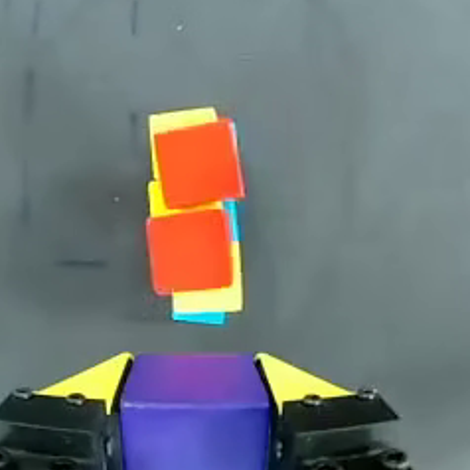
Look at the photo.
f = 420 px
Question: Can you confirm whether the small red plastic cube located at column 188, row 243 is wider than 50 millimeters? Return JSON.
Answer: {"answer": false}

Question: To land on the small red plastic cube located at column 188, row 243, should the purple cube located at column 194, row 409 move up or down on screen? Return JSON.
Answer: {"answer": "up"}

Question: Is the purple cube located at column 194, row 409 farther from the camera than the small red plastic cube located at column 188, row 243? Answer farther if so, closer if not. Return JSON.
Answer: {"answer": "closer"}

